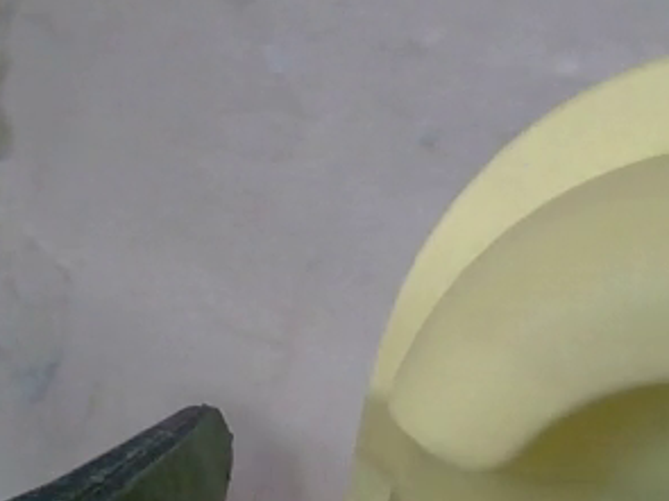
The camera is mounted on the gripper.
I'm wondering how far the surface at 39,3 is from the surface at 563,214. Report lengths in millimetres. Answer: 253 mm
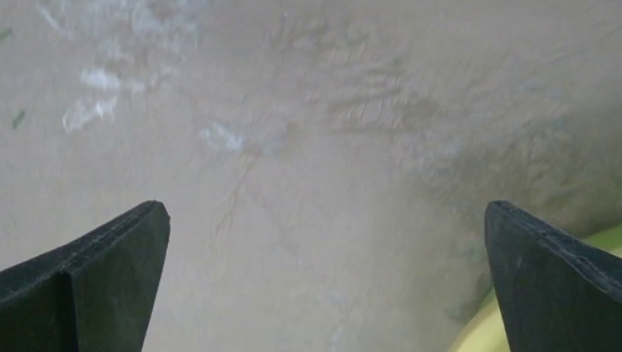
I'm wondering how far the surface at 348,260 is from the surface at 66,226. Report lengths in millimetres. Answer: 159 mm
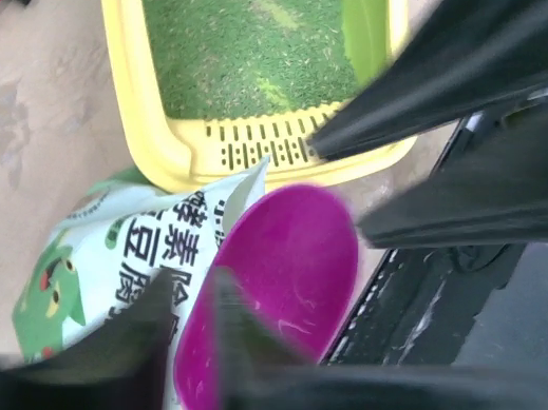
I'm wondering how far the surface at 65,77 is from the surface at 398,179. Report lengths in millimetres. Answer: 383 mm
